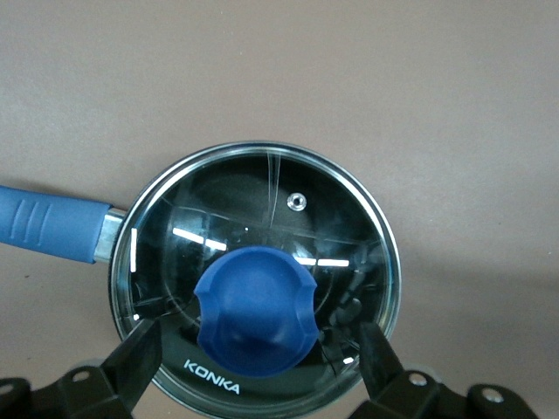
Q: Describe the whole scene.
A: A dark pan with a blue handle and a glass lid sits on a plain beige-grey surface. The lid has a blue knob, a small metal vent and the word KONKA in white. Two black gripper fingers reach in from the bottom on either side of the pan.
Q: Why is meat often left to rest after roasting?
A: Resting lets the juices settle, so less of them run out when the meat is cut.
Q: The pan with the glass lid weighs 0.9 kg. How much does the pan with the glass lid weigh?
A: 0.9 kg
Q: How far is the surface at (x=403, y=19) from me, looking through this camera? Reply in plain English.
A: Seen from the camera, the surface at (x=403, y=19) lies at a depth of 291 mm.
Q: What's the camera depth reading for the blue knob seen at (x=255, y=310)? Reply in plain English.
A: The blue knob seen at (x=255, y=310) appears at a camera distance of 164 mm.
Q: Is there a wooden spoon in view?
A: No, there is no wooden spoon in view.
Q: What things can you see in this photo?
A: I can see a pan with a handle and a clear lid on a plain surface, with black gripper fingers at the bottom edge.
